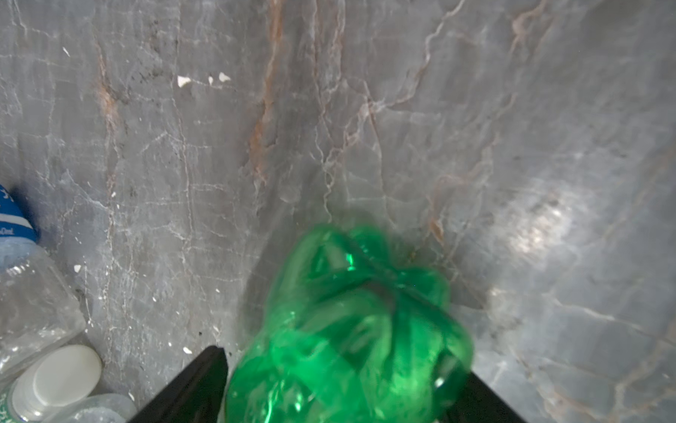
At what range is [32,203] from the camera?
0.582 feet

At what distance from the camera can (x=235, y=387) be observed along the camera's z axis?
0.079 m

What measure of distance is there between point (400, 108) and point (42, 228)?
10.43 inches

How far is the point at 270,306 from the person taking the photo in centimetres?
13.5

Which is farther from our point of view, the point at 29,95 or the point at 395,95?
the point at 29,95

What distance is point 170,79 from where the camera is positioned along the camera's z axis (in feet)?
0.411

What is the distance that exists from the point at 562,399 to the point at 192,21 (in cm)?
22.1

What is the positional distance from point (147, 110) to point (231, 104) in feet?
0.180

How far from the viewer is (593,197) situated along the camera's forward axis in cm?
8.9

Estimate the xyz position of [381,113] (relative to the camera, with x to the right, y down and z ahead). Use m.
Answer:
(0.017, -0.037, 0.102)

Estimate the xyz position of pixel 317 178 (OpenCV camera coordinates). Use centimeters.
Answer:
(-1.0, -1.4, 11.4)

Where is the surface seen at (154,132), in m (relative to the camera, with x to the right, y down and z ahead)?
(-0.101, -0.041, 0.134)

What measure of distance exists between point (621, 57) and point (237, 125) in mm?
140

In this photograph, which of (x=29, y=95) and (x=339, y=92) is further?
(x=29, y=95)

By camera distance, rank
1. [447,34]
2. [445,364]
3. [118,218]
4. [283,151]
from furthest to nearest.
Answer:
[118,218] → [283,151] → [447,34] → [445,364]

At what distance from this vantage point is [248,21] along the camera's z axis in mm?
109

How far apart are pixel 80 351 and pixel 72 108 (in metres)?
0.165

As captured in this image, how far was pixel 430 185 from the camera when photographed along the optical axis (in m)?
0.102

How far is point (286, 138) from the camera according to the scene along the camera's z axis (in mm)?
115

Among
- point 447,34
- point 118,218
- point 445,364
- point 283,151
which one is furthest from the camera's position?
point 118,218

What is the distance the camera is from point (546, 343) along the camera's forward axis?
101 millimetres

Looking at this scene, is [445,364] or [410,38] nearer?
[445,364]
